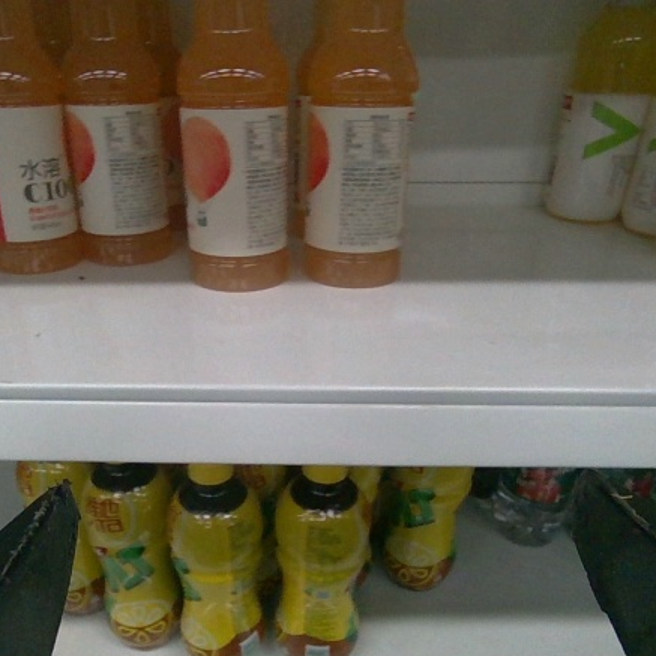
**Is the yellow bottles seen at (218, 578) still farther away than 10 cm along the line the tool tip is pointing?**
Yep.

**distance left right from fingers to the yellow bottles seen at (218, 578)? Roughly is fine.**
Left: 4 cm.

